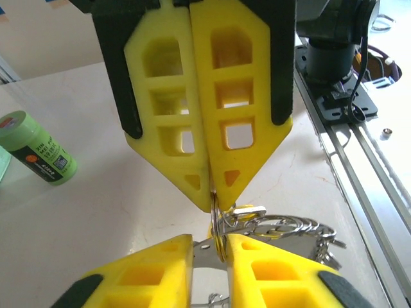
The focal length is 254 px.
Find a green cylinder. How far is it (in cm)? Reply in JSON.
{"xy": [38, 149], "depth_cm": 32.8}
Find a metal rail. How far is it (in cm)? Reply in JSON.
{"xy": [347, 148], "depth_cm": 30.8}
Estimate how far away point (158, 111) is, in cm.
7.8
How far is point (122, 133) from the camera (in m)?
0.418
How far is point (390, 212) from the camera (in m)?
0.250
